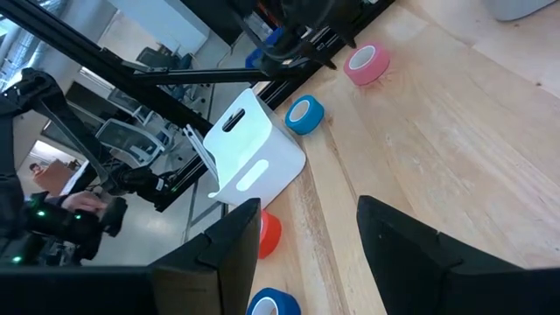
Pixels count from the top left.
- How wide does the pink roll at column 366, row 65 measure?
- 0.058 metres
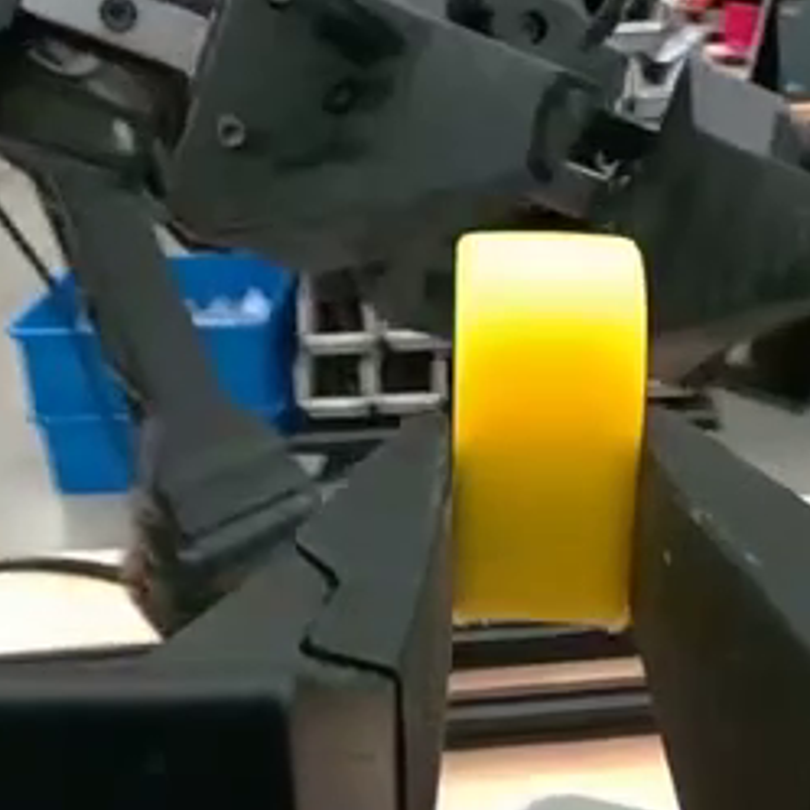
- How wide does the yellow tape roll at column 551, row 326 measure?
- 0.017 metres
